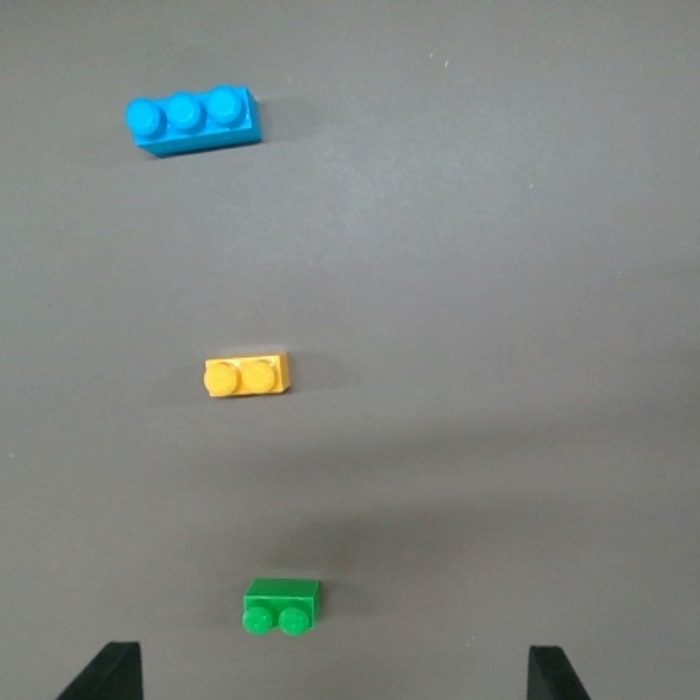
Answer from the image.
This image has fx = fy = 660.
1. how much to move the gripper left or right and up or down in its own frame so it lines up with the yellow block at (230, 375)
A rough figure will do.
11 cm left, then 6 cm up
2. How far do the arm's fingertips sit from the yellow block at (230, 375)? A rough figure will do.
Approx. 40 cm
